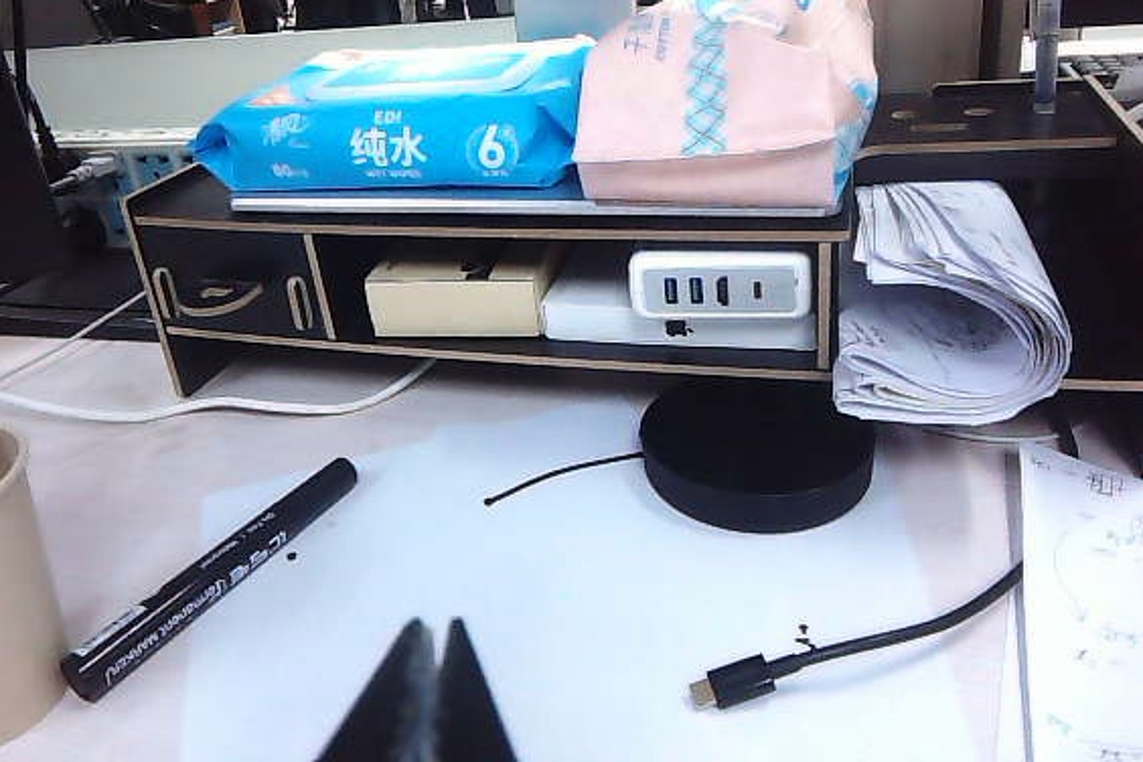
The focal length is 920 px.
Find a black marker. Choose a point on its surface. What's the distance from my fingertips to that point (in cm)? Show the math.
Where the fingertips would meet: at (442, 631), depth ≈ 9.6 cm
Black marker: at (144, 629), depth ≈ 33.8 cm
Ahead = object depth - fingertip depth = 33.8 - 9.6 = 24.2 cm
Right of the fingertips ≈ -13.1 cm
Down from the fingertips ≈ 9.3 cm
Total distance = √(ahead² + right² + down²) = √(24.2² + (-13.1)² + 9.3²) = 29.0 cm
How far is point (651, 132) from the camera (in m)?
0.37
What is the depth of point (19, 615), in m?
0.31
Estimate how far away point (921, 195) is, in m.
0.41
